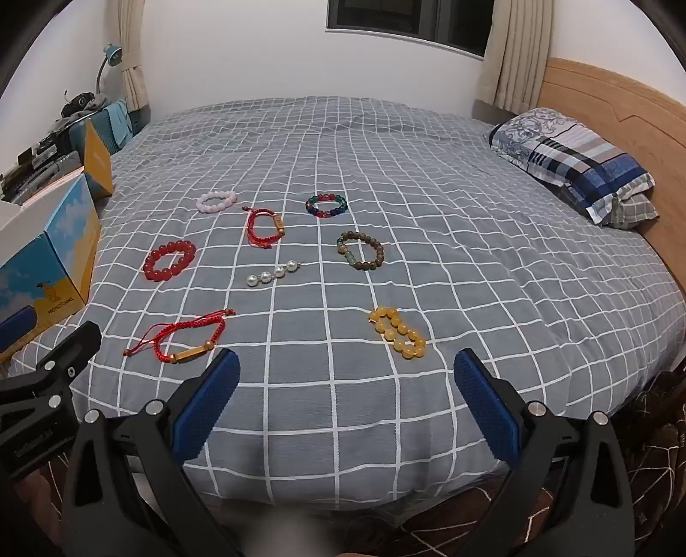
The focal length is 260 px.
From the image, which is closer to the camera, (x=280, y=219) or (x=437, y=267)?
(x=437, y=267)

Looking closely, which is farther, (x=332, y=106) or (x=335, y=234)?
(x=332, y=106)

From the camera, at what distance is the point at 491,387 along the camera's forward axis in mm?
78

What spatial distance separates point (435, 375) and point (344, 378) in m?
0.074

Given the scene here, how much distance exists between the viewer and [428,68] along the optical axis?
931mm

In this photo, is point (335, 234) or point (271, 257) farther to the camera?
point (335, 234)

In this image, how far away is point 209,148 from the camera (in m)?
0.659

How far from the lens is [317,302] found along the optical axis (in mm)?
247

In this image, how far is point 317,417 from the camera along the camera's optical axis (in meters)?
0.168

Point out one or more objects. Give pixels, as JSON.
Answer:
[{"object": "yellow bead bracelet", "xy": [398, 333]}]

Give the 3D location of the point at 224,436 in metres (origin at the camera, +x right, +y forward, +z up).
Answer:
(-0.091, 0.149, -0.113)

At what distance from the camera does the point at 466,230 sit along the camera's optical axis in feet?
1.225

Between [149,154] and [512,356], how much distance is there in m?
1.111

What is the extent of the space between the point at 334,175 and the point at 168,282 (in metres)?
0.356

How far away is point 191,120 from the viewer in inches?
33.76

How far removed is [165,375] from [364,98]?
1258mm

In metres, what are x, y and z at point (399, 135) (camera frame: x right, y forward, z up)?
(0.174, 0.830, 0.509)

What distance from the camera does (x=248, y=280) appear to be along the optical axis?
261mm
